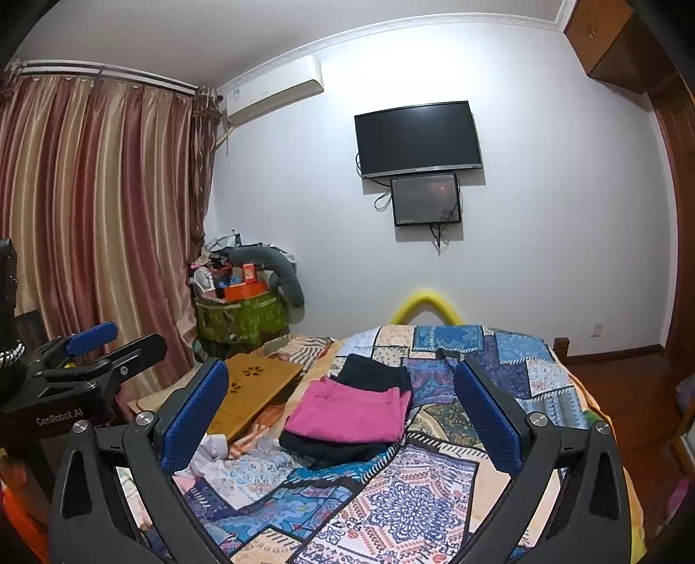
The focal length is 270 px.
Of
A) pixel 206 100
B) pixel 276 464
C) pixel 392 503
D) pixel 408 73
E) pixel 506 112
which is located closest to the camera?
pixel 392 503

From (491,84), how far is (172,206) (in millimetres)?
2384

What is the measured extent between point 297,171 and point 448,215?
1.07 m

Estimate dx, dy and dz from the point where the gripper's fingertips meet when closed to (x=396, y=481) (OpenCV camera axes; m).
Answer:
(0.085, 0.259, 0.198)

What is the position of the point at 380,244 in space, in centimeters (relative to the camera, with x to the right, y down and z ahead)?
(25.5, -27.4, 166.1)

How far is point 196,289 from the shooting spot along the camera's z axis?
178.0cm

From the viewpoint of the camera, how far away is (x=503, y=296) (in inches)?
56.11

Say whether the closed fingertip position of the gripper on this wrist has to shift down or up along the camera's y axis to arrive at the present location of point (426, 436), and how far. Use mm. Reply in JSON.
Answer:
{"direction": "down", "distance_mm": 252}

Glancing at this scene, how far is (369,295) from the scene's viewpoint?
1.76 metres

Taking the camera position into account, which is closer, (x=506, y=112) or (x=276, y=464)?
(x=276, y=464)

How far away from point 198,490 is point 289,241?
171.1cm

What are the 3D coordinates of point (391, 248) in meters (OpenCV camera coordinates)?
(0.320, -0.244, 1.641)

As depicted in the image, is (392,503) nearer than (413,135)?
Yes

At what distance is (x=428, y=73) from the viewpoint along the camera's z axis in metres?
1.25

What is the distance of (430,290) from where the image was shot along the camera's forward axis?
1599 millimetres

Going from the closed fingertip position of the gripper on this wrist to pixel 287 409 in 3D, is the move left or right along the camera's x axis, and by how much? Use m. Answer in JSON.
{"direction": "left", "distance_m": 0.150}

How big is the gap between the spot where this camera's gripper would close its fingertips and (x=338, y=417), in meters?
0.47

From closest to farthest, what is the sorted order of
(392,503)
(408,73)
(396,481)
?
1. (392,503)
2. (396,481)
3. (408,73)

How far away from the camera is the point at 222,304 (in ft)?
5.42

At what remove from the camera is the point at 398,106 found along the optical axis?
139.5 centimetres

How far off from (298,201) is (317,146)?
0.42m

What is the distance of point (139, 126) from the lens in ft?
4.11

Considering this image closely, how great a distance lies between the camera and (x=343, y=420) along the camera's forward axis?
51.8 centimetres

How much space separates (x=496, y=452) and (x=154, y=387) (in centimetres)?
186.2

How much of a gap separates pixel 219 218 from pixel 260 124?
34.70 inches

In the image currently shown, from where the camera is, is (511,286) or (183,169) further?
(183,169)

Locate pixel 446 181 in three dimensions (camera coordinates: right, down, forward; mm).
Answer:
(602, -602, 1349)
